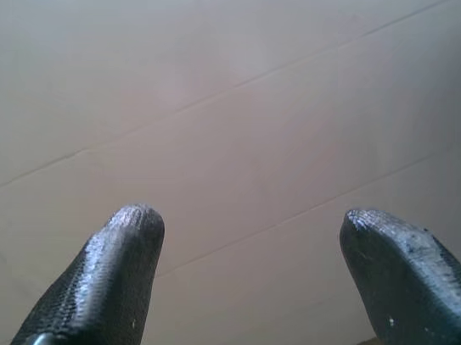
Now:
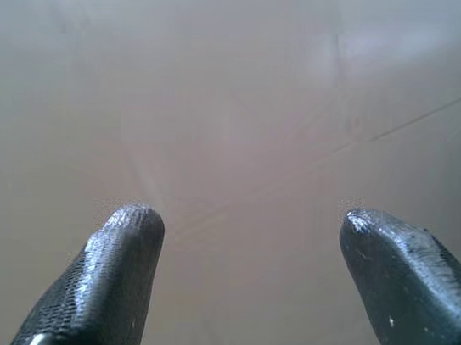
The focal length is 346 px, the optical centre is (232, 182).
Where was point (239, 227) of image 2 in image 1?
[280, 84]
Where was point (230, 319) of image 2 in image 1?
[273, 158]
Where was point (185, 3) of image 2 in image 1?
out of view
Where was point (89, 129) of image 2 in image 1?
[184, 3]
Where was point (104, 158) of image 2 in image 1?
[192, 25]
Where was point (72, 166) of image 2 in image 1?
[173, 30]
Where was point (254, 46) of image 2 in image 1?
out of view
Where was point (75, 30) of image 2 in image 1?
out of view
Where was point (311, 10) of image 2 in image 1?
out of view
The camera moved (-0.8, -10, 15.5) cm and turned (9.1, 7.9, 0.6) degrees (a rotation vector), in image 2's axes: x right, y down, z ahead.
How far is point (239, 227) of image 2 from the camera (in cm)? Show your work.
Match in image 1: (280, 84)
Lens distortion: small
Corrected for the turn = (280, 84) rotated by (-9.1, -7.9, -0.6) degrees = (230, 142)
Disparity in y = 142 - 227 = -85 px
Pixels from centre = 142 - 182 = -40 px
Depth = (focal length × move down - pixels from centre × move ahead) / disparity = (346 × (-10) - (-40) × 15.5) / (-85) = (-3460 - (-620)) / (-85) = -2840 / (-85) = 33.4 cm
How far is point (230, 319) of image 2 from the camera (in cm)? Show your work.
Match in image 1: (273, 158)
Lens distortion: small
Corrected for the turn = (273, 158) rotated by (-9.1, -7.9, -0.6) degrees = (225, 213)
Disparity in y = 213 - 319 = -106 px
Pixels from centre = 213 - 182 = 31 px
Depth = (focal length × move down - pixels from centre × move ahead) / disparity = (346 × (-10) - 31 × 15.5) / (-106) = (-3460 - 480.5) / (-106) = -3940.5 / (-106) = 37.2 cm
